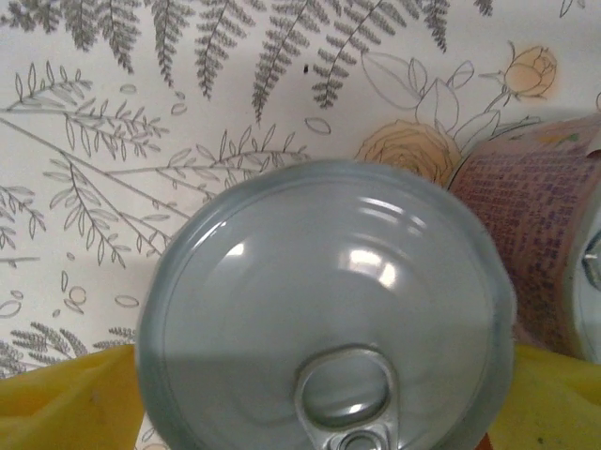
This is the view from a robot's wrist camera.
(1) How far is the pink-labelled can displaced sideways from the gripper fingers?
[a] 2.0 inches left
[b] 2.0 inches right
Solution: b
(2) Could you estimate how far the pink-labelled can is from the camera?
[a] 8.7 inches
[b] 5.3 inches
[c] 3.2 inches
Solution: c
